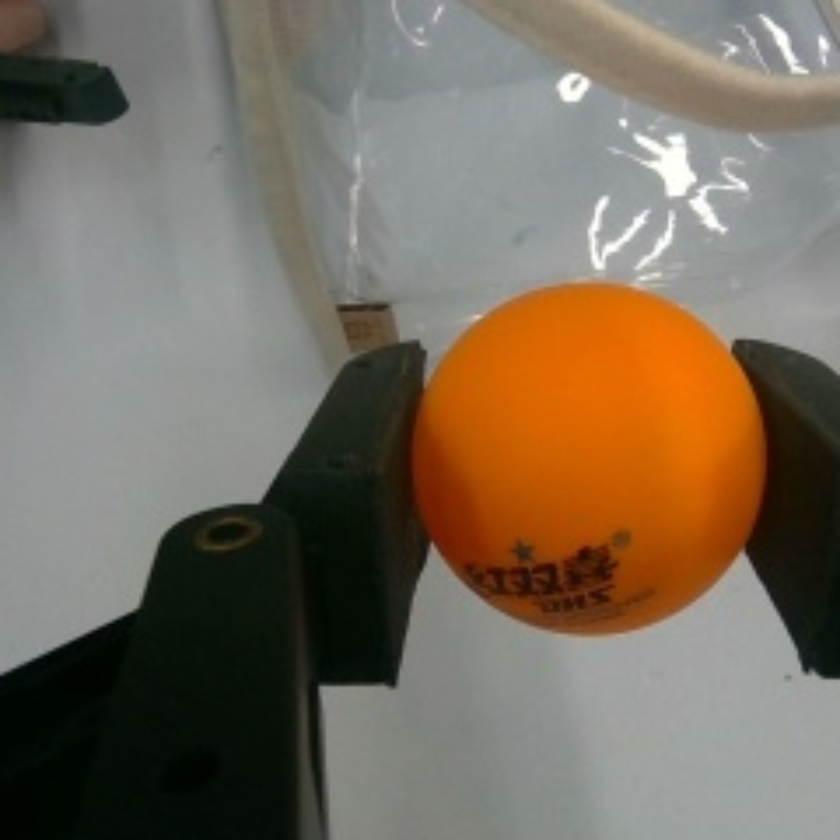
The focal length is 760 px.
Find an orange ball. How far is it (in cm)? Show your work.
Location: (589, 446)
Opposite edges: (414, 458), (764, 458)
Size in the image = 764 - 414 = 350 px
Physical size: about 4.2 cm
Distance = focal length * physical size / size in the image = 760 * 4.2 / 350 = 9.1 cm
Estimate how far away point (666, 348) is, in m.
0.089
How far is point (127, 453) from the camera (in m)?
0.296
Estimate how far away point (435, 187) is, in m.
0.306
